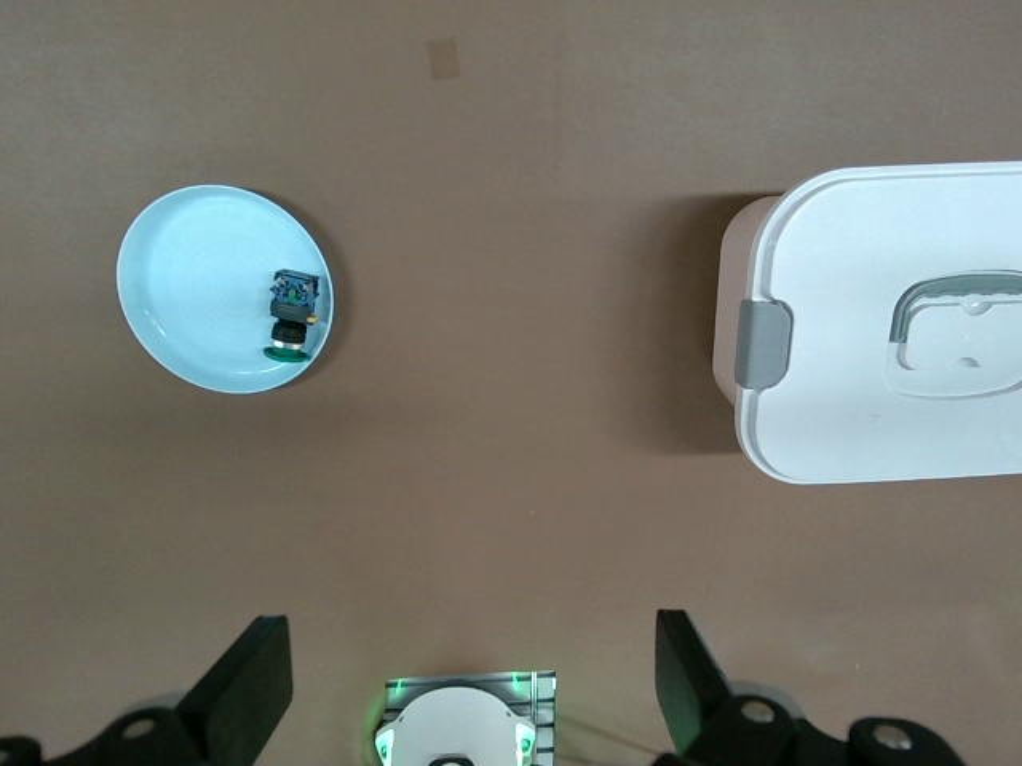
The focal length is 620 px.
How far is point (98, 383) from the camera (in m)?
0.575
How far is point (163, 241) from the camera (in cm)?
53.6
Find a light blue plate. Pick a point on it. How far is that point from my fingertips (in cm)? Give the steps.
Where the fingertips would meet: at (477, 623), depth: about 16.4 cm
Light blue plate: at (203, 251), depth: about 54.1 cm
Forward = object depth - fingertip depth = 54.1 - 16.4 = 37.7 cm
Right of the fingertips: about -26.5 cm
Down from the fingertips: about -18.4 cm
Total distance = sqrt(forward^2 + right^2 + down^2) = sqrt(37.7^2 + (-26.5)^2 + (-18.4)^2) = 49.6 cm
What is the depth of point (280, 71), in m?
0.498
